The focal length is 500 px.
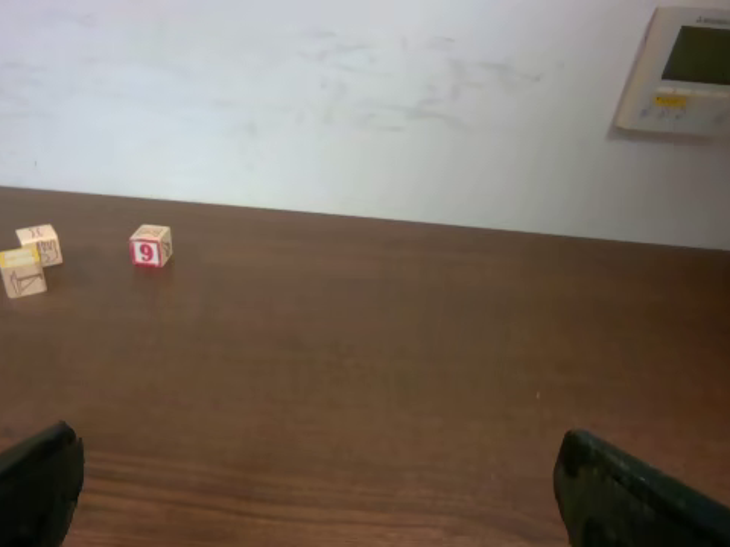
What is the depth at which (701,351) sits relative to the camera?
1.534 ft

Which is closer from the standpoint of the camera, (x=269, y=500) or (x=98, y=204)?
(x=269, y=500)

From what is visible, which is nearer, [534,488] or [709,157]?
[534,488]

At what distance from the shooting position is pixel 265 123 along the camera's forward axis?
0.566 m

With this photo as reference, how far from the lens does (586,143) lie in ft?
1.991

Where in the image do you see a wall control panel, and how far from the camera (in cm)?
(714, 69), 56.5 cm

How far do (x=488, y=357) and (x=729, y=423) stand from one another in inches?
6.79

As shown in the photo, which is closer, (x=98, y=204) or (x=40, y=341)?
(x=40, y=341)

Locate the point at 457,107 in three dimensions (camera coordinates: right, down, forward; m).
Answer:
(0.103, -0.190, 0.574)

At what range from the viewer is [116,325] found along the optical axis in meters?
0.378

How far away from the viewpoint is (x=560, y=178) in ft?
2.058

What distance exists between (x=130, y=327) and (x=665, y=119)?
24.00 inches

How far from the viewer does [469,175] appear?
2.026 feet

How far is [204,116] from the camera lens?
556 millimetres

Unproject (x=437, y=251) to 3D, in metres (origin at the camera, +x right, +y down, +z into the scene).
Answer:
(0.081, -0.025, 0.576)

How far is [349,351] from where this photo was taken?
39.3cm

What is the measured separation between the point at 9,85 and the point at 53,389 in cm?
41.0

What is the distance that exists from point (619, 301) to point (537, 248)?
0.120 meters
